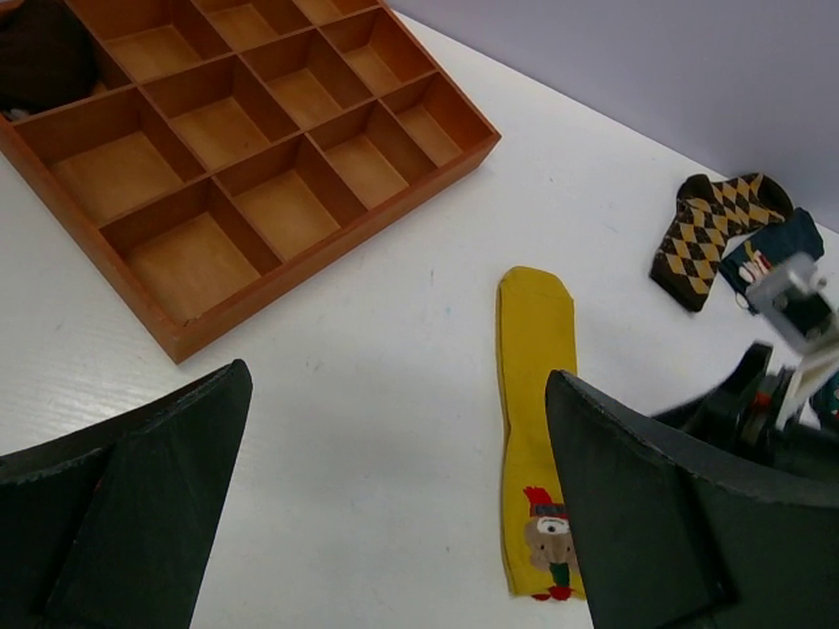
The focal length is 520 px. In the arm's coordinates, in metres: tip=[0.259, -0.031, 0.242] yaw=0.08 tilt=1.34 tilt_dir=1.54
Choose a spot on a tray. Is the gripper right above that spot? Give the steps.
Tray: at (252, 136)
Where the gripper would land: (270, 477)
Error right in the picture ≈ -0.051 m
Error up in the picture ≈ 0.274 m
Picture right, in the arm's axes = (cos(yaw), sin(yaw)) = (cos(0.08), sin(0.08)) = (0.997, 0.080)
Picture up, in the arm's axes = (-sin(yaw), cos(yaw)) = (-0.080, 0.997)
Move = error right × picture right + error up × picture up = -0.051 × (0.997, 0.080) + 0.274 × (-0.080, 0.997) = (-0.073, 0.269) m
New position = tip + move = (0.259, -0.031) + (-0.073, 0.269) = (0.186, 0.238) m
Length of the move = √((-0.073)² + 0.269²) = 0.279 m
Lined up (within 0.02 m)? 0.279 ≥ 0.02, so no
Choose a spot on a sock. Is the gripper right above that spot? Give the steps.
Sock: at (538, 346)
Where the gripper would land: (270, 477)
Error right in the picture ≈ 0.223 m
Error up in the picture ≈ 0.128 m
Picture right, in the arm's axes = (cos(yaw), sin(yaw)) = (cos(0.08), sin(0.08)) = (0.997, 0.080)
Picture up, in the arm's axes = (-sin(yaw), cos(yaw)) = (-0.080, 0.997)
Move = error right × picture right + error up × picture up = 0.223 × (0.997, 0.080) + 0.128 × (-0.080, 0.997) = (0.212, 0.145) m
New position = tip + move = (0.259, -0.031) + (0.212, 0.145) = (0.471, 0.114) m
Length of the move = √(0.212² + 0.145²) = 0.257 m
Lined up (within 0.02 m)? 0.257 ≥ 0.02, so no
